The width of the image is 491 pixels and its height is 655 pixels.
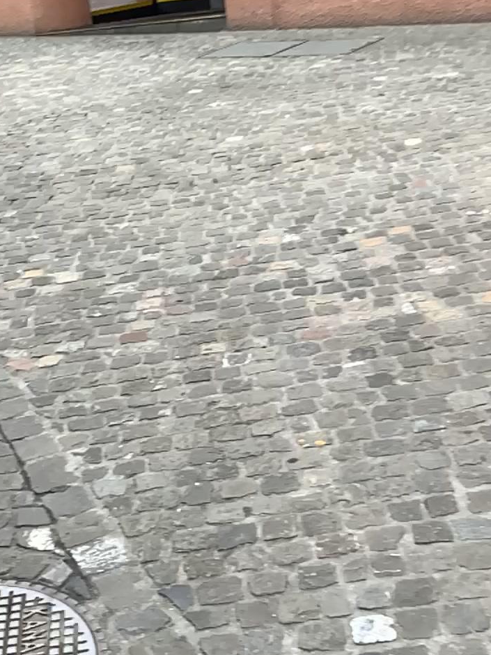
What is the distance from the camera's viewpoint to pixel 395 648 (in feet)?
7.13

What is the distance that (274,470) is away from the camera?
285 cm

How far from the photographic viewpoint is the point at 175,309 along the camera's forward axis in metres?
4.00

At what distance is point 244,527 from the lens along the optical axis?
2.63 metres

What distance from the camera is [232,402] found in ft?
10.6

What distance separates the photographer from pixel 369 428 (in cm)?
299

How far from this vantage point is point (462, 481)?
2.69 meters

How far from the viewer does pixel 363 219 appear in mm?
4638
